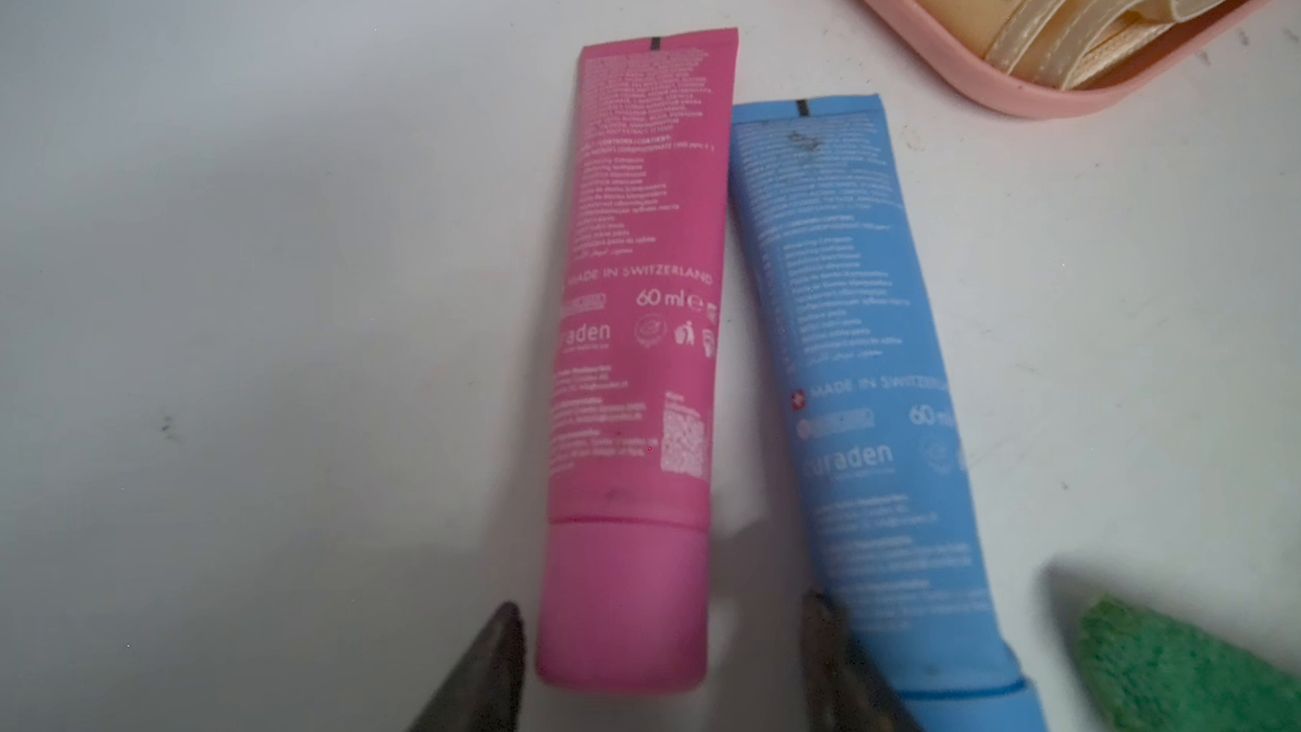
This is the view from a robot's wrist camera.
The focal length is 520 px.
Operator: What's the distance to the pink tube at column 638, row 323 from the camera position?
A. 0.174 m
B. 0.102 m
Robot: B.
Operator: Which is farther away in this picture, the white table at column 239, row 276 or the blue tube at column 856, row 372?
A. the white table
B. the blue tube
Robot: A.
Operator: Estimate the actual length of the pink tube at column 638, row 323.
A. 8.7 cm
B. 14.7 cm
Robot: B.
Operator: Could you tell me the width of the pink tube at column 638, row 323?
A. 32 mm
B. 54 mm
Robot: A.
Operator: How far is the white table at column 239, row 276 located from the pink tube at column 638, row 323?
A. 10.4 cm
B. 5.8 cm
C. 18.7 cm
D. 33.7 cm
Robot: A.
